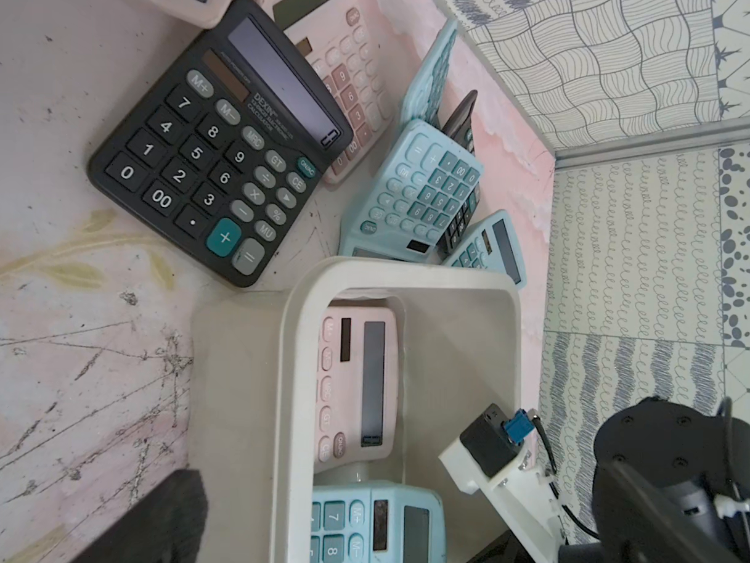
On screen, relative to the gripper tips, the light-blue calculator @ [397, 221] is higher.
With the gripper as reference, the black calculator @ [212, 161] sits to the left.
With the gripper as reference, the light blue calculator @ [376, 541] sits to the left.
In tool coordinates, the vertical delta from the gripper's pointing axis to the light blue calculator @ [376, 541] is 22.0 cm down.
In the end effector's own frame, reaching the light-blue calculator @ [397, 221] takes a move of 0.2 cm to the left, 5.8 cm down and 29.5 cm forward.
